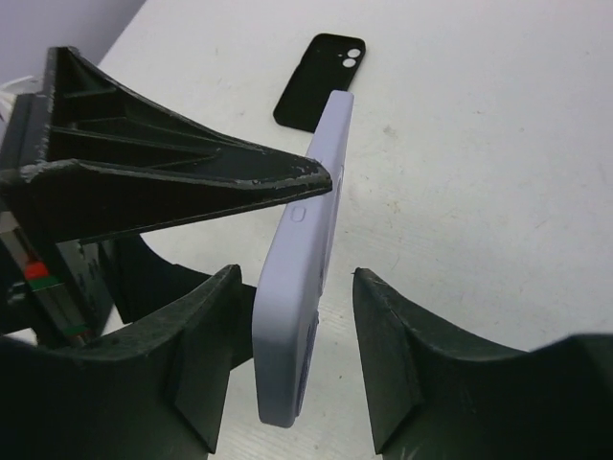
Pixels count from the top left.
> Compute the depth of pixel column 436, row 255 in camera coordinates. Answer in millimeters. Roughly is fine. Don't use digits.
three hundred seventy-one millimetres
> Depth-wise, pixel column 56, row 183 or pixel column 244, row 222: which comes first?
pixel column 56, row 183
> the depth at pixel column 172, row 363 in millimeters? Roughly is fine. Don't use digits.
seventy millimetres
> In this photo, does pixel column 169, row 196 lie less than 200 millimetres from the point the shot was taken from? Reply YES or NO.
YES
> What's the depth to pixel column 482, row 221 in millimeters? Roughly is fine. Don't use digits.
three hundred seventy-six millimetres
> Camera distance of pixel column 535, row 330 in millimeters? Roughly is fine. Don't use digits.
three hundred twenty-eight millimetres
